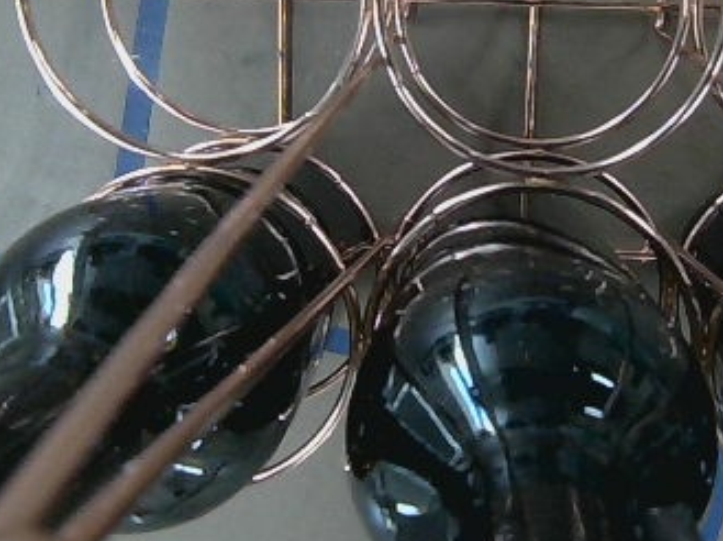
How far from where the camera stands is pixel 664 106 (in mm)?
345

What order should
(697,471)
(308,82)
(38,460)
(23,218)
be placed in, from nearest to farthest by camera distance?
(38,460) < (697,471) < (308,82) < (23,218)

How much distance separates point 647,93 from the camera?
1.126 feet

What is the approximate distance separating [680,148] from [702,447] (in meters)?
0.184

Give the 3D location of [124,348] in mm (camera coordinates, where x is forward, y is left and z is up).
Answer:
(188, 42, -14)

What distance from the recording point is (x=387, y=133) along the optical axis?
363 mm

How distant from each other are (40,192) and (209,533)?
14.6 cm

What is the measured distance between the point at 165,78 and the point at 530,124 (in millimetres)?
132

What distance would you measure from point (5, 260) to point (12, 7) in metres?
0.184

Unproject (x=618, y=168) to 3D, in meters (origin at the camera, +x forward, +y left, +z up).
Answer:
(0.353, -0.091, 0.036)

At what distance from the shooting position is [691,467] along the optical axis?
18.4 cm

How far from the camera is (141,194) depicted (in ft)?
0.759

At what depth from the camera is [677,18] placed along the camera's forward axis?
335 millimetres

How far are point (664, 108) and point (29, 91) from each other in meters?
0.228

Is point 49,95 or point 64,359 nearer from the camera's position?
point 64,359

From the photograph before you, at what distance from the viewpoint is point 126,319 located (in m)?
0.201

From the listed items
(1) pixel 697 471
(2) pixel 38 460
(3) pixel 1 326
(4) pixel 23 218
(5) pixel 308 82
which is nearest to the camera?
(2) pixel 38 460

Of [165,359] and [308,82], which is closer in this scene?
[165,359]

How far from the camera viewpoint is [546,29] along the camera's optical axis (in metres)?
0.345

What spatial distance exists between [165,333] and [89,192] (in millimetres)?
204

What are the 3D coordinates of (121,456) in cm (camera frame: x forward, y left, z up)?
(18.3, 4.1, -3.2)

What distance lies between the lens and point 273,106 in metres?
0.367

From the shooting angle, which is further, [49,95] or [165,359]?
[49,95]
